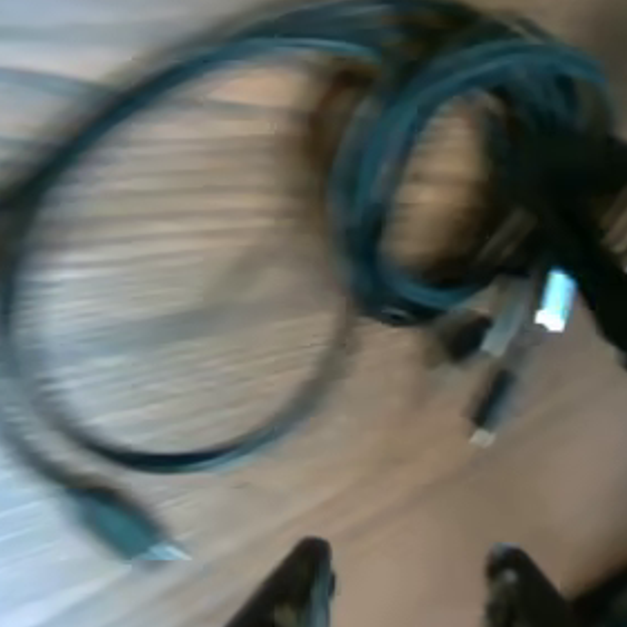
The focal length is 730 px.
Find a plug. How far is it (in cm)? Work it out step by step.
Position in the image: (117, 521)
Edge pixels: (107, 548), (141, 507)
Size in pixels = sqrt((141 - 107)^2 + (548 - 507)^2) = 53 px
Real size ≈ 1.7 cm
Depth = focal length * real size / size in pixels = 730 * 1.7 / 53 = 23.4 cm
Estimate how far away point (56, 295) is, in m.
0.184
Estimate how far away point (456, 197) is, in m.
0.261
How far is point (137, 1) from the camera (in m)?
0.165
